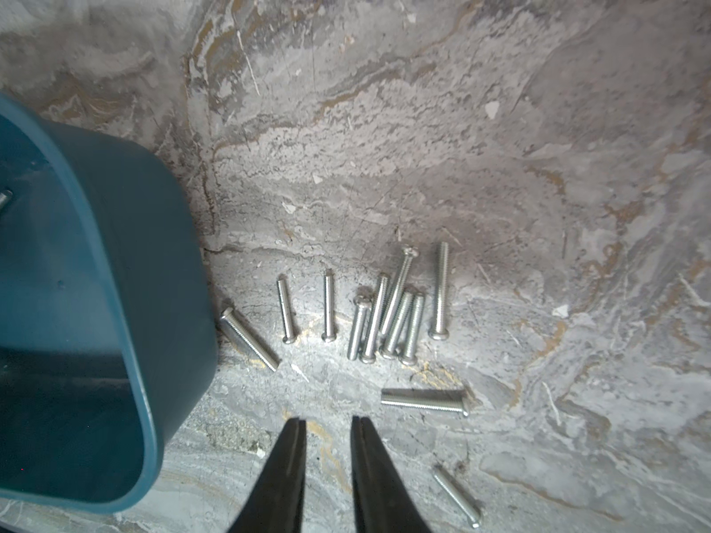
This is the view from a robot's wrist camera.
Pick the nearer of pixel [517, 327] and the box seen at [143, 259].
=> the box seen at [143, 259]
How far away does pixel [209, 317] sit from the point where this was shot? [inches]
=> 6.3 in
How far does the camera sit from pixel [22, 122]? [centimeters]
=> 8.5 cm
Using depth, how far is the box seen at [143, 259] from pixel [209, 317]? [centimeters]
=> 5.6 cm
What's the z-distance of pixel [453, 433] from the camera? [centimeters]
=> 16.4 cm
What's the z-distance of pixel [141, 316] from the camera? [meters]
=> 0.106 m
